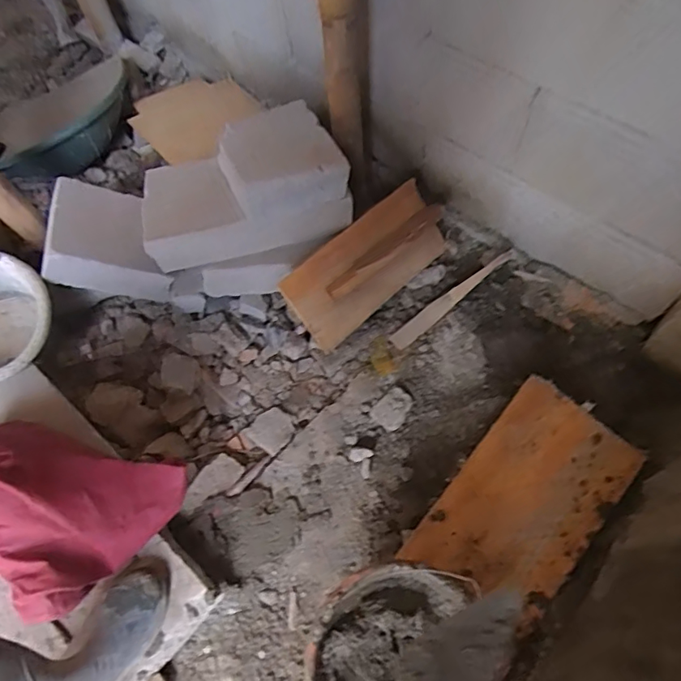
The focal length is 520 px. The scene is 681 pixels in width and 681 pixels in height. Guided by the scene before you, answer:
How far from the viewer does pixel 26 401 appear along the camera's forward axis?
3.361 feet

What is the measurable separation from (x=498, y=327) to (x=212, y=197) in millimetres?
659

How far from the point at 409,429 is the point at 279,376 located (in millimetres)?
315

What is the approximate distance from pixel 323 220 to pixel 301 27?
455mm

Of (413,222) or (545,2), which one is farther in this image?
(413,222)

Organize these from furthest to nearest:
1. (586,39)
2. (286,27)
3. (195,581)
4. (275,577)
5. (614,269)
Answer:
(286,27), (614,269), (275,577), (195,581), (586,39)

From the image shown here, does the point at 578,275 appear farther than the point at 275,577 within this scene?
Yes

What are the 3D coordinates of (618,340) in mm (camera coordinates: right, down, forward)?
(589, -1, 1100)

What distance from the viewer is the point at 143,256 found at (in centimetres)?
104.0

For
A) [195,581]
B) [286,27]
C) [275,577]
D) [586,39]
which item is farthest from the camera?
[286,27]

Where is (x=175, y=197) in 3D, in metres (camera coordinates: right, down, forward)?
(-0.336, -0.292, 1.060)

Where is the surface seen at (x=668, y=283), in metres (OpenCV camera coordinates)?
(0.638, -0.111, 1.012)

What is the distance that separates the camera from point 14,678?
58.0cm

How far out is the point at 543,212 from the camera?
1059mm

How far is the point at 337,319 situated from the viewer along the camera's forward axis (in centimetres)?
106.2

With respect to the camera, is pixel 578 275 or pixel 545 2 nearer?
pixel 545 2

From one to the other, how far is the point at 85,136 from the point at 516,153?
978 mm

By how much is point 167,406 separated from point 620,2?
105.7 centimetres

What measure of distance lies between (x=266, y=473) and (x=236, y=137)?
0.650 metres

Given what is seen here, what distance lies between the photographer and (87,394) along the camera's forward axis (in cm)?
114.3

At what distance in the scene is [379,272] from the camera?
1.092 metres

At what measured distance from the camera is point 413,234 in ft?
3.679

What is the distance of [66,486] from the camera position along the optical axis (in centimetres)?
80.4
